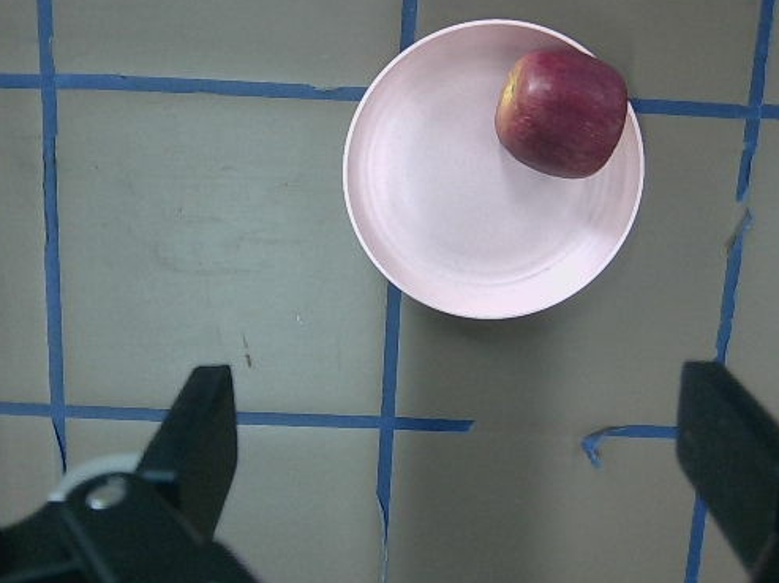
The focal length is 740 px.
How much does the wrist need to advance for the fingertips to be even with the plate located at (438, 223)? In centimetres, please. 34.8
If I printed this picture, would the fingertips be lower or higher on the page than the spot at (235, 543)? higher
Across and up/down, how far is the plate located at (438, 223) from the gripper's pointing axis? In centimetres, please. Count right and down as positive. (0.6, 4.7)
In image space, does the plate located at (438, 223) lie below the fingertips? no
